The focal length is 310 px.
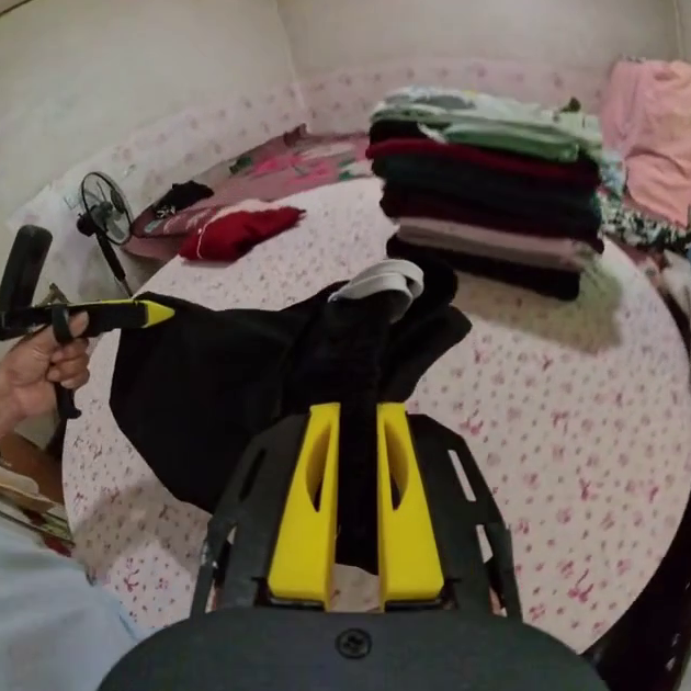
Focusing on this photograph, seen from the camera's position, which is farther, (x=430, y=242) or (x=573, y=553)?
(x=430, y=242)

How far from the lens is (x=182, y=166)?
1976 millimetres

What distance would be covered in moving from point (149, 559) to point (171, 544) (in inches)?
1.85

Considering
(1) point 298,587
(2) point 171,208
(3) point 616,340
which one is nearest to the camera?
(1) point 298,587

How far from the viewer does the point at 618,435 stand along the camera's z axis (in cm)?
30.1

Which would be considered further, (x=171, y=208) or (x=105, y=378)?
(x=171, y=208)

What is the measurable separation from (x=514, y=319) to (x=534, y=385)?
13.7 cm

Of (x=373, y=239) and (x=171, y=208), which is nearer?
(x=373, y=239)

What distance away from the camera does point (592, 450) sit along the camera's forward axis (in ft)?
0.981

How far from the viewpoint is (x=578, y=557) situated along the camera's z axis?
0.720 ft

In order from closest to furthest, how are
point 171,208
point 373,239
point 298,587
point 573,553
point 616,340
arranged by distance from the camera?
point 298,587 < point 573,553 < point 616,340 < point 373,239 < point 171,208

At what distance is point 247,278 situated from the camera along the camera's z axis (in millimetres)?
743

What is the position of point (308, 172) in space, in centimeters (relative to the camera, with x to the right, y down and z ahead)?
(-21.4, -103.1, 169.9)

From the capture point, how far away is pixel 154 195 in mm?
1880

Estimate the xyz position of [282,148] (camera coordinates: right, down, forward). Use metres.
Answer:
(-0.575, -1.853, 2.573)

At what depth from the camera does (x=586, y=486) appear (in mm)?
272

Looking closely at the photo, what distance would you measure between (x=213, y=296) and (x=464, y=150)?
615mm

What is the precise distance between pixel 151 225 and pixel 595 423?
242.4 centimetres

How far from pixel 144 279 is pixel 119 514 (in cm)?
208.2

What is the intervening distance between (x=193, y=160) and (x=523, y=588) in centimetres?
283.4

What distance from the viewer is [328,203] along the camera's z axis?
99.4cm

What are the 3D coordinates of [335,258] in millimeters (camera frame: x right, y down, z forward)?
(-24, -204, 712)

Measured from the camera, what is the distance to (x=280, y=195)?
4.816 ft
